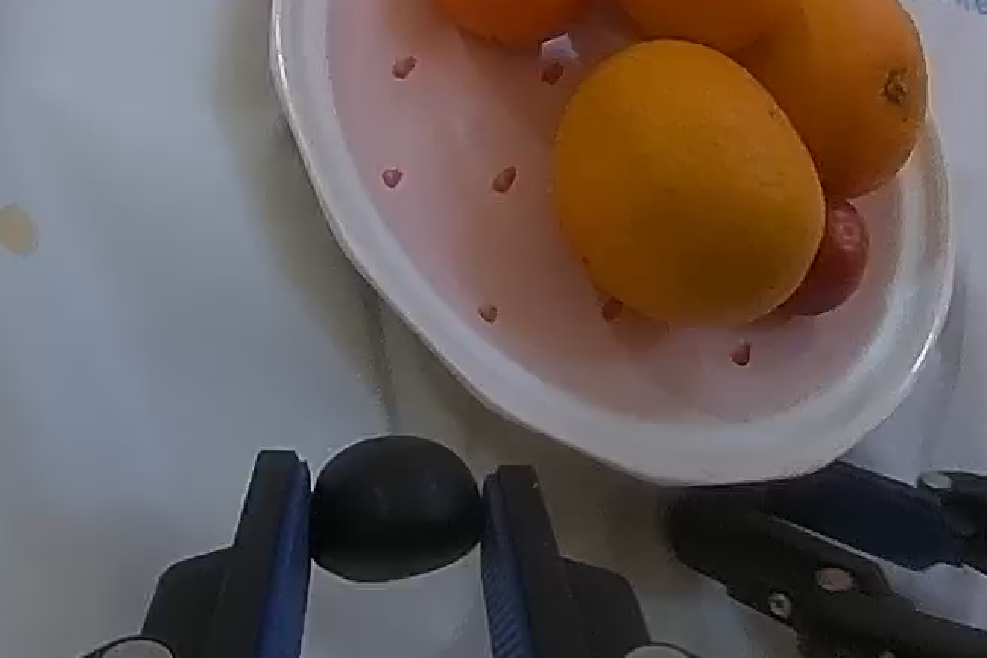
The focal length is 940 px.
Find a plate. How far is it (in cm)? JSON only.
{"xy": [304, 40], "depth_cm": 19.3}
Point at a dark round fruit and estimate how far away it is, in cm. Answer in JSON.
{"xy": [395, 511], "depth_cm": 11.4}
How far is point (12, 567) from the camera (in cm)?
15.2
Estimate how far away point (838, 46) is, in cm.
20.3
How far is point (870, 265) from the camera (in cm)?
23.4
